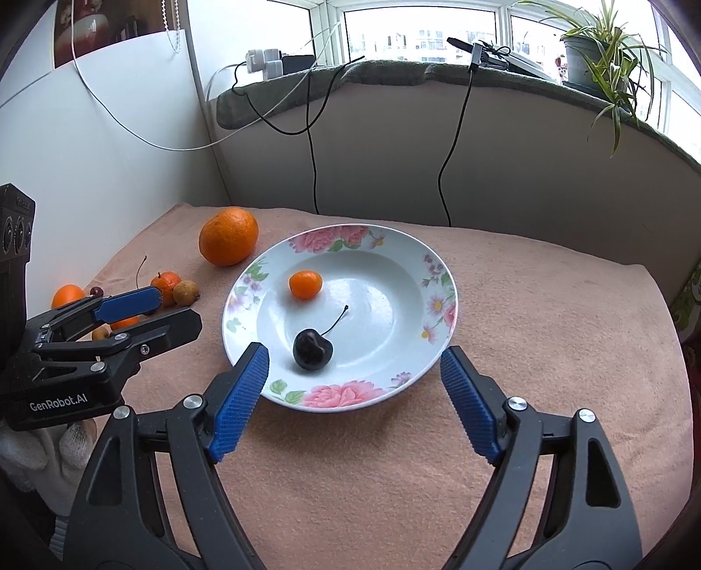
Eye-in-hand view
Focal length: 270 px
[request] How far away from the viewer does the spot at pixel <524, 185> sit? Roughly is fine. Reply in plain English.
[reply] The distance from the camera to the spot at pixel <524, 185> is 0.34 m.
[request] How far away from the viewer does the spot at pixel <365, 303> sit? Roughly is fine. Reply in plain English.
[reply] The distance from the camera to the spot at pixel <365, 303> is 0.22 m.
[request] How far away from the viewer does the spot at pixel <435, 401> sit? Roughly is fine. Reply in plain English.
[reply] The distance from the camera to the spot at pixel <435, 401> is 0.16 m.
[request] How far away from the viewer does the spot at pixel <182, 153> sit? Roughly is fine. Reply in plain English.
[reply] The distance from the camera to the spot at pixel <182, 153> is 0.44 m.
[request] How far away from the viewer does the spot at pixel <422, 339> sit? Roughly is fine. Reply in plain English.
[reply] The distance from the camera to the spot at pixel <422, 339> is 0.17 m.
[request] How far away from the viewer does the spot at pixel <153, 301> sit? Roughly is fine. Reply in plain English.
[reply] The distance from the camera to the spot at pixel <153, 301> is 0.17 m.
